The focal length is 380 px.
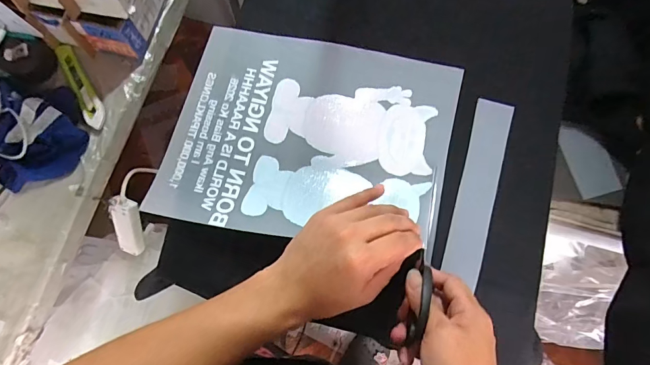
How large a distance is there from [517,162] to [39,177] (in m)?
0.651

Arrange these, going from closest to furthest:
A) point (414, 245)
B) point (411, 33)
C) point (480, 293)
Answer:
point (414, 245), point (480, 293), point (411, 33)

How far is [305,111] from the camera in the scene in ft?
1.459

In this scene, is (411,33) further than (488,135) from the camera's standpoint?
Yes

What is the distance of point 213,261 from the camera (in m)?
0.463

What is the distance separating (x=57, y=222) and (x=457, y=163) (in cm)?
54.5

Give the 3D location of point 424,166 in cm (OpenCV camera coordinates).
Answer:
(11.1, -1.8, 42.6)

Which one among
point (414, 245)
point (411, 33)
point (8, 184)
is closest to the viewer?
point (414, 245)

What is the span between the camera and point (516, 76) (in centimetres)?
45.8

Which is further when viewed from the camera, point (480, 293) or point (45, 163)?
point (45, 163)

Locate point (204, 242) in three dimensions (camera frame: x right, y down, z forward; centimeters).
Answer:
(-14.4, 7.2, 45.5)

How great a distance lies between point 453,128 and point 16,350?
629mm

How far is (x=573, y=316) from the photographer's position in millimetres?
911

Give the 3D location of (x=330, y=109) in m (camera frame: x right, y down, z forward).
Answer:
(0.006, -0.084, 0.444)

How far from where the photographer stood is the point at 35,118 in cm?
53.8

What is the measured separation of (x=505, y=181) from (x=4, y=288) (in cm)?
67.4

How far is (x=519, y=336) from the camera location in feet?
1.305

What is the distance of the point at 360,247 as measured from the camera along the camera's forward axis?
11.71 inches

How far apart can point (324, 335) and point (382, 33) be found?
1.005 meters

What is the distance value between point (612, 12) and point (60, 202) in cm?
85.6

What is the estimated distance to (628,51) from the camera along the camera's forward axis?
0.537 meters

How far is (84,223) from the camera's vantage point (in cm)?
57.3

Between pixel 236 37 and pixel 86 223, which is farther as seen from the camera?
pixel 86 223
